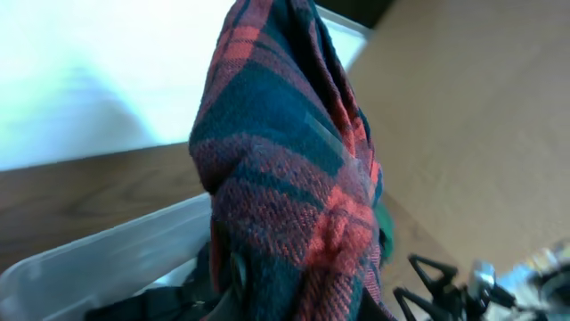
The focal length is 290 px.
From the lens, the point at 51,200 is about 45.4cm away.
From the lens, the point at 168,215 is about 39.0cm away.
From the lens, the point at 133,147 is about 59.1cm away.
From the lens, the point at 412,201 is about 100.3cm away.
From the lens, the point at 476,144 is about 85.1cm away.
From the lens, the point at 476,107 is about 83.0cm away.
